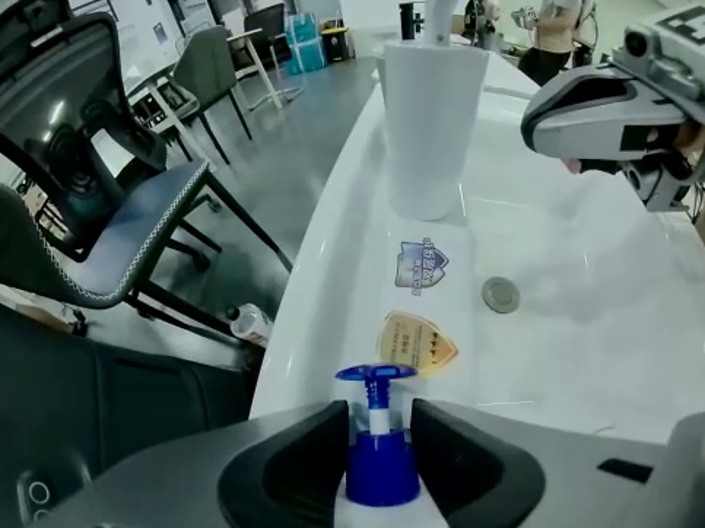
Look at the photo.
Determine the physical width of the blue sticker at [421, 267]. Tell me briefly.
0.033 meters wide.
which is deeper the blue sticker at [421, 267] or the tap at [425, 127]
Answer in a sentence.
That's the blue sticker.
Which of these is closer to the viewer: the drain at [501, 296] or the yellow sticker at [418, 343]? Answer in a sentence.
That's the yellow sticker.
